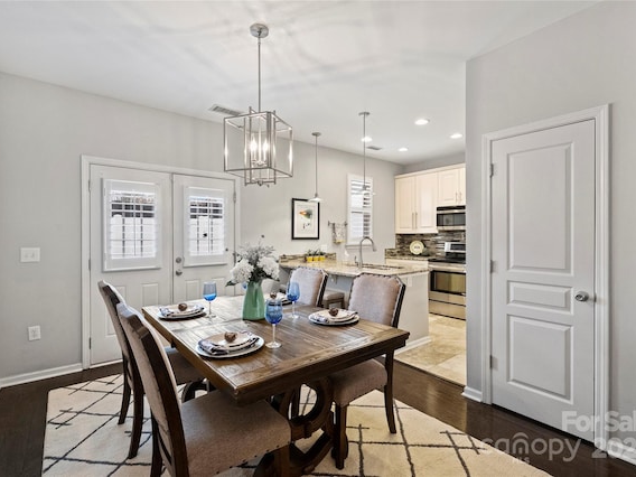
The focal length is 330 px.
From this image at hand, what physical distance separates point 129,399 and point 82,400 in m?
0.72

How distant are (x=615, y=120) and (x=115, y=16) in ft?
10.6

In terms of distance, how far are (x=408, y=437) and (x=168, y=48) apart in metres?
3.29

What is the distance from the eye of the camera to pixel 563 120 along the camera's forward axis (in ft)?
7.33

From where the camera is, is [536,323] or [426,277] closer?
[536,323]

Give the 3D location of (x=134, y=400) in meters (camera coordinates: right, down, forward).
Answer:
(-1.08, 0.95, 1.98)

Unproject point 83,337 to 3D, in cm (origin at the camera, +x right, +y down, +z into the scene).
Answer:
(-232, 98, 332)

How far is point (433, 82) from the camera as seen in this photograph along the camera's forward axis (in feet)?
10.4

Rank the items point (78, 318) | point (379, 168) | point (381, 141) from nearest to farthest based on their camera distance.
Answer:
point (78, 318)
point (381, 141)
point (379, 168)

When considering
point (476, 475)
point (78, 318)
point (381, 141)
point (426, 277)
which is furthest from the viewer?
point (381, 141)

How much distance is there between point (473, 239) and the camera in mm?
2753

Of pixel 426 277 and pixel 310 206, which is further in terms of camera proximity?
pixel 310 206

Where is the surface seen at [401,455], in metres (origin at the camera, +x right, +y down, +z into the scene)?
(0.50, 1.30, 2.01)

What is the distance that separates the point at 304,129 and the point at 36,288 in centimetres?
344

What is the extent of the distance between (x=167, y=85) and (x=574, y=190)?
349 centimetres

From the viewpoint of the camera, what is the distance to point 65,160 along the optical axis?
3251 mm

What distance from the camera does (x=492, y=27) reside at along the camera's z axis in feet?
7.70

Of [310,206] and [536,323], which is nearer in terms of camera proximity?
[536,323]

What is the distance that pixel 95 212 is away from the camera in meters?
3.41

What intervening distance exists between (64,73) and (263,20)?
201 centimetres

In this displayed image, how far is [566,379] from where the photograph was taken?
88.2 inches

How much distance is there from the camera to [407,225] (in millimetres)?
6365

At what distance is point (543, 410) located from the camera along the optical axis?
7.68 ft
